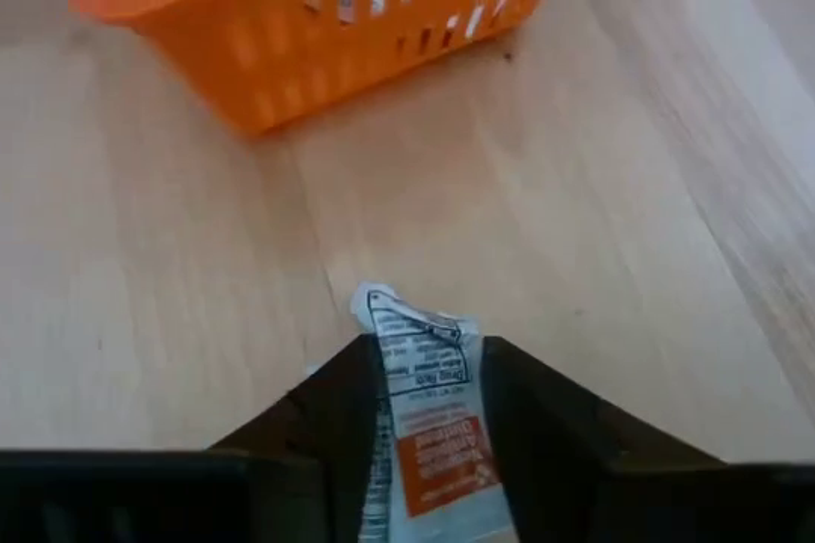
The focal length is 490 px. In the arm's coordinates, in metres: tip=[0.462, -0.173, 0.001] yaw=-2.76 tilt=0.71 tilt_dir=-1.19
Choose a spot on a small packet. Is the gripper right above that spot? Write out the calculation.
Small packet: at (420, 430)
Going straight down, the gripper lands at: (431, 362)
Offset right in the picture: about -0.004 m
Offset up in the picture: about -0.015 m
Picture right, in the arm's axes = (cos(yaw), sin(yaw)) = (cos(-2.76), sin(-2.76)) = (-0.928, -0.372)
Picture up, in the arm's axes = (-sin(yaw), cos(yaw)) = (0.372, -0.928)
Move = offset right * picture right + offset up * picture up = -0.004 * (-0.928, -0.372) + (-0.015) * (0.372, -0.928) = (-0.002, 0.015) m
Goal = tip + move = (0.462, -0.173) + (-0.002, 0.015) = (0.460, -0.158) m
Length of the move = sqrt((-0.002)^2 + 0.015^2) = 0.015 m
Lined up (within 0.02 m)? 0.015 < 0.02, so yes
